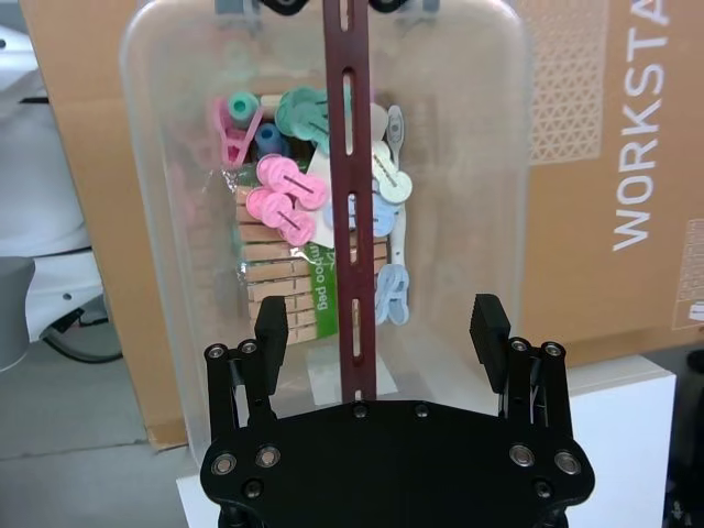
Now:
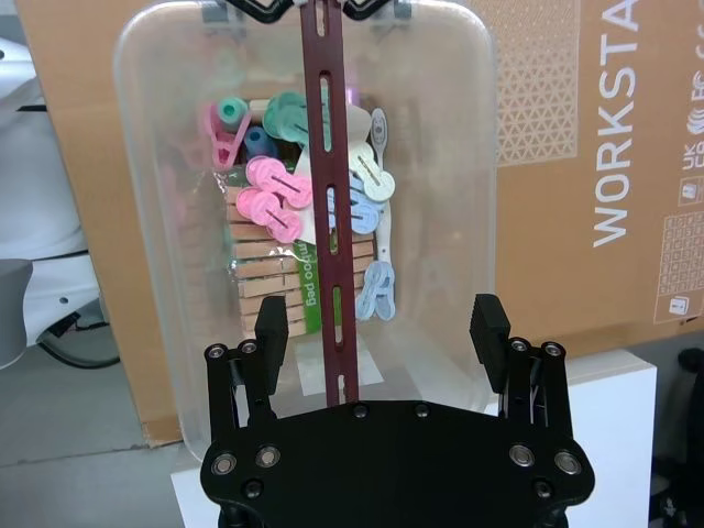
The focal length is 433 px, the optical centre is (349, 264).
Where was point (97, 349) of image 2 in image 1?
[102, 343]
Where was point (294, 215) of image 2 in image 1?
[306, 216]
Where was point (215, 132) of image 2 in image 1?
[224, 129]
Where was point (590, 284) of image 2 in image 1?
[608, 288]
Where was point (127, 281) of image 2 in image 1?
[132, 282]
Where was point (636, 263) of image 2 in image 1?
[657, 267]
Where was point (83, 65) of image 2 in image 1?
[87, 57]
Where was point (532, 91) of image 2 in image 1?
[555, 88]
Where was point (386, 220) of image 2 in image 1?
[401, 222]
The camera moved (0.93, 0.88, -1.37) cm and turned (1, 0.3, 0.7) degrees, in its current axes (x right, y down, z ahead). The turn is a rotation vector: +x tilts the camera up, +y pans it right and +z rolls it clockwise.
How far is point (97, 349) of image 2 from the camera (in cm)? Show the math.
In image 1: (102, 343)
Lens distortion: small
Without the rotation = (102, 343) rotated by (-1, -0.3, -0.7) degrees = (99, 354)
Disparity in y = 354 - 349 = 5 px, too small to triangulate
Depth by eye ~ 89.4 cm
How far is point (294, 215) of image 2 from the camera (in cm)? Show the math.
In image 1: (306, 216)
Lens distortion: small
Without the rotation = (306, 216) rotated by (-1, -0.3, -0.7) degrees = (303, 224)
Disparity in x = 303 - 294 = 9 px, too small to triangulate
Depth by eye ~ 33.9 cm
